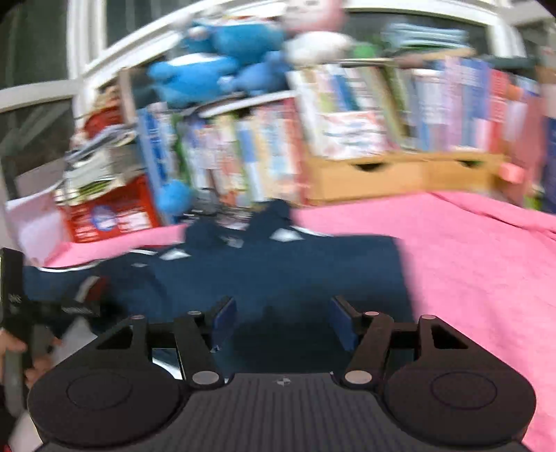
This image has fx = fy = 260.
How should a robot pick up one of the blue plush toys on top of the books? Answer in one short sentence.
Grip its soft body gently and lift it straight up so the books underneath aren't knocked over.
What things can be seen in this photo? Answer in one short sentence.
There are books, plush toys, a wooden unit with drawers, a dark cloth on a pink sheet, a window and black gripper fingers.
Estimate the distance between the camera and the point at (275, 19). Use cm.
About 46.5 centimetres
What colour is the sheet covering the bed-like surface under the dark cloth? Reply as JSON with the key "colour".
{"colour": "pink"}
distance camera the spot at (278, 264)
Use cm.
About 30.9 centimetres
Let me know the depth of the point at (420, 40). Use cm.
About 39.6 centimetres
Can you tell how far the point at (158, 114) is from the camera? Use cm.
About 47.1 centimetres
